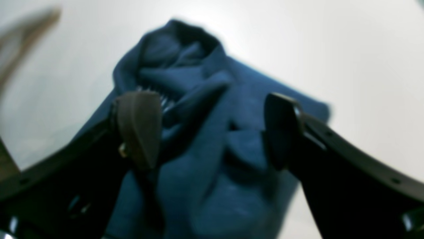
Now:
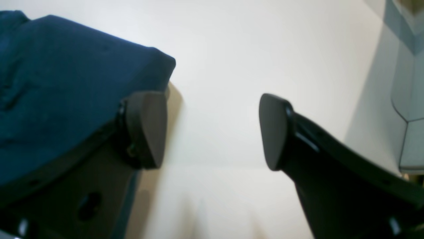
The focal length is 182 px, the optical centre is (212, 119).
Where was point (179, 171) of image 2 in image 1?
[299, 230]
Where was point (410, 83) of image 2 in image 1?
out of view
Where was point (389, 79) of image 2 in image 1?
out of view
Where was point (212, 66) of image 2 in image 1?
[349, 119]
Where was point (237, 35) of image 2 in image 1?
[379, 88]
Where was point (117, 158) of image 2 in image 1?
on the gripper
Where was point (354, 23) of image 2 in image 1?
out of view
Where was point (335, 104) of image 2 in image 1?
out of view
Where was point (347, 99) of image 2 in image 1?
out of view
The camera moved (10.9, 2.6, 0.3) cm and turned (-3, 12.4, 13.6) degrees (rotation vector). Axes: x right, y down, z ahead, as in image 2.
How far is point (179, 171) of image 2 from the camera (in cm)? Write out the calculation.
Same point in image 1: (299, 230)
Lens distortion: small
With the camera's turn undone = (299, 230) rotated by (3, -12.4, -13.6) degrees = (273, 192)
Parallax in x = 273 − 179 = 94 px
Pixels from centre = 273 − 212 = 61 px
Depth = (focal length × move right − pixels from centre × move ahead) ÷ parallax = (182 × 10.9 − 61 × 0.3) ÷ 94 = (1983.8 − 18.3) ÷ 94 = 1965.5 ÷ 94 = 20.9 cm
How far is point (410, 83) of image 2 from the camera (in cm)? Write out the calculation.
Same point in image 1: out of view, so can't triangulate
Depth ≈ 37.6 cm
